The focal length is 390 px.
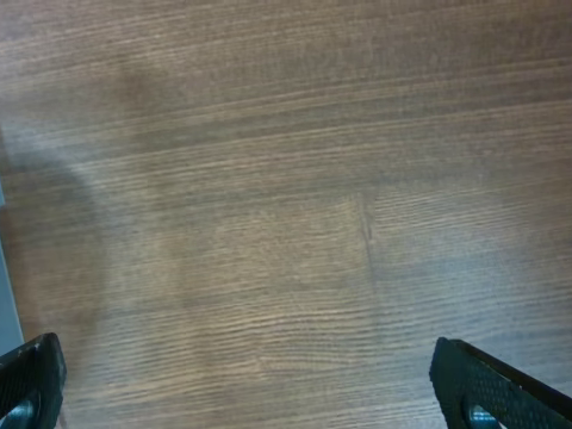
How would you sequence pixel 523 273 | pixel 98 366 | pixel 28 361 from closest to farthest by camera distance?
1. pixel 28 361
2. pixel 98 366
3. pixel 523 273

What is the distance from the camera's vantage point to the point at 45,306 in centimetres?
22.7

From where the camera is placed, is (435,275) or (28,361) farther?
(435,275)

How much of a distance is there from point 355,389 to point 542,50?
0.250 metres

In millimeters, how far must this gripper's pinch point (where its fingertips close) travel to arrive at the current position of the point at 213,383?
153

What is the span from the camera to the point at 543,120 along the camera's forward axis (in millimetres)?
260

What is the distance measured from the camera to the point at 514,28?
10.51 inches

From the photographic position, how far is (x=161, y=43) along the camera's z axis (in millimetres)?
252

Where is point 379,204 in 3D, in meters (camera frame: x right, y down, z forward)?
(0.058, -0.006, 0.247)

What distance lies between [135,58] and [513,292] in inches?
11.11

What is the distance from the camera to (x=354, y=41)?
259 millimetres

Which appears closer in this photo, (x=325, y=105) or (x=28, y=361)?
(x=28, y=361)

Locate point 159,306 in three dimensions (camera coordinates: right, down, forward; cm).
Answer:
(-7.8, 5.6, 23.1)

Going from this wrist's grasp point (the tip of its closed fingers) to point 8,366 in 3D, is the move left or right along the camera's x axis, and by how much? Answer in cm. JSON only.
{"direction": "left", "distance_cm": 4.6}

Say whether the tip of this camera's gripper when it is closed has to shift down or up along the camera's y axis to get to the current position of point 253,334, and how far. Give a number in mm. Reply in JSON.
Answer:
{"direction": "down", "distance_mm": 38}

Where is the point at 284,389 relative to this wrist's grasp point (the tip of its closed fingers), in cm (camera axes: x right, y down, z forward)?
(0.6, 6.9, 13.5)

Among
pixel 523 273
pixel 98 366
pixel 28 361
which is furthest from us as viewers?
pixel 523 273

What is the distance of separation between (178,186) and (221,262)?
0.182 ft

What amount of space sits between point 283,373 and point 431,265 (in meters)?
0.112

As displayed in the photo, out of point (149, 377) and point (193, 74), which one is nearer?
point (149, 377)

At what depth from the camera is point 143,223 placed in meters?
0.237

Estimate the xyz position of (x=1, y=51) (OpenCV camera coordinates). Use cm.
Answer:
(-19.2, -11.0, 24.5)

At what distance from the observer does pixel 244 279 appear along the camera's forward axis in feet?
0.775

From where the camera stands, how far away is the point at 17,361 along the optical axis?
0.237 feet

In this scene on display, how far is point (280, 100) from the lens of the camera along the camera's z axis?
9.90 inches

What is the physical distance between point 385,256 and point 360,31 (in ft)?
0.491

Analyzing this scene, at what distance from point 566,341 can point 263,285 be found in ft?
0.605
